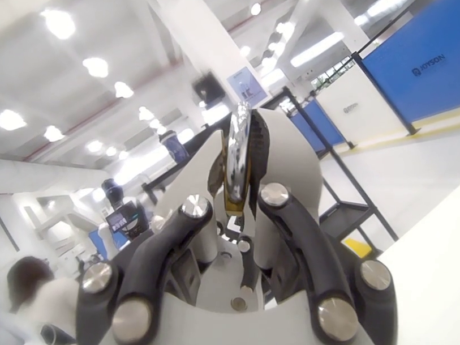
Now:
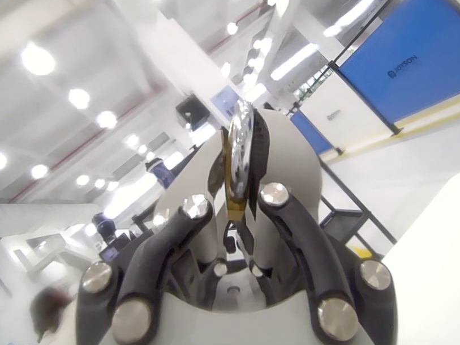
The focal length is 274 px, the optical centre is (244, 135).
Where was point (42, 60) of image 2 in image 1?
[64, 24]
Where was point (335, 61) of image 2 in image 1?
[358, 53]
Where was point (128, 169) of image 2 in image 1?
[139, 141]
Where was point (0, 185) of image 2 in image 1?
[15, 143]
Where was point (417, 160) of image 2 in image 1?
[430, 163]
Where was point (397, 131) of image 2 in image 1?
[413, 131]
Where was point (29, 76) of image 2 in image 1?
[50, 39]
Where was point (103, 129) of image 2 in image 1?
[118, 99]
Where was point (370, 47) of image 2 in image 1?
[397, 42]
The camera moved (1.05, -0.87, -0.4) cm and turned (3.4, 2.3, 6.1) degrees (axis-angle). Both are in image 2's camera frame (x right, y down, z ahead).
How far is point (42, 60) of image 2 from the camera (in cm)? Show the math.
Same point in image 1: (64, 24)
Lens distortion: too large to triangulate
Depth: about 315.5 cm
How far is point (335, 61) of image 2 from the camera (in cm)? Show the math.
Same point in image 1: (358, 53)
Lens distortion: small
Without the rotation = (358, 53) rotated by (-3.4, -2.3, -6.1) degrees = (335, 61)
Shift in x = 335 - 335 = 0 px, too small to triangulate
Depth: about 322.9 cm
